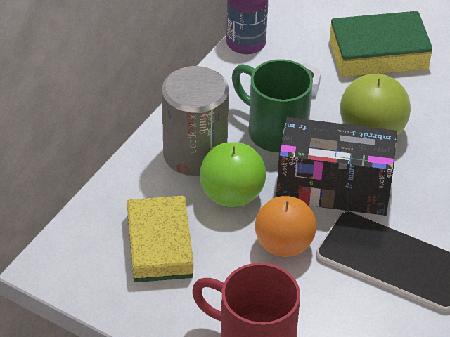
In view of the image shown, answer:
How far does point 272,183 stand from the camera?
1589 millimetres

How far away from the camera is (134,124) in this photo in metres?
2.18

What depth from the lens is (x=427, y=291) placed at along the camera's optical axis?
4.837ft

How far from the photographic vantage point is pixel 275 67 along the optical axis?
1616 millimetres

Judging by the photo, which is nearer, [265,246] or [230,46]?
[265,246]

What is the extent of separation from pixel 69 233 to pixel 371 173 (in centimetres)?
33.7

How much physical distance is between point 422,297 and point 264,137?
0.28 metres

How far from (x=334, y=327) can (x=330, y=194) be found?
0.17m

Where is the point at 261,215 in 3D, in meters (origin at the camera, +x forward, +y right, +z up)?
(1.490, 0.039, -0.050)

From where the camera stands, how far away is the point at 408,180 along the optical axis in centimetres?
159.6

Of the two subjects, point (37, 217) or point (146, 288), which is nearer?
point (146, 288)

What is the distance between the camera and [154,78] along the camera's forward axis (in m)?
2.18

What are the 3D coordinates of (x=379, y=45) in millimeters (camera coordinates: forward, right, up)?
(1703, 188, 151)

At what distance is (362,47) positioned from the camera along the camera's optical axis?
169.9 cm

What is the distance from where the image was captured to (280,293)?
4.663 ft

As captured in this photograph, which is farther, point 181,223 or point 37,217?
point 37,217

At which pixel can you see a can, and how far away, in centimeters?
(193,116), 152.1 centimeters

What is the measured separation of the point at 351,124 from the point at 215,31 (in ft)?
2.45
